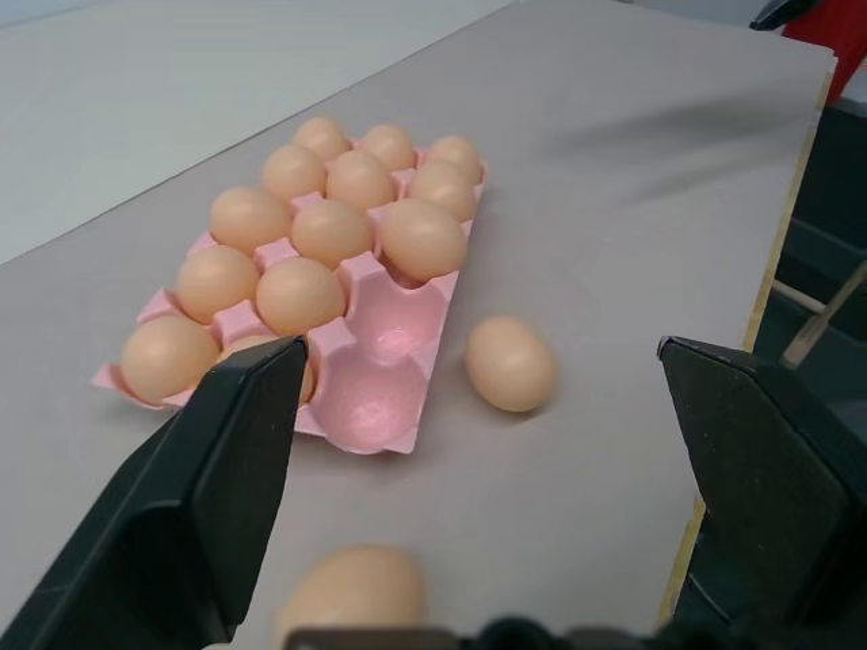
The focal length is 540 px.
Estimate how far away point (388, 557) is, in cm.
17.3
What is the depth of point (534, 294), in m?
0.30
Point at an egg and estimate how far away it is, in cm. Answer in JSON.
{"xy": [510, 364], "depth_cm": 22.5}
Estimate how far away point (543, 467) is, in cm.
22.0
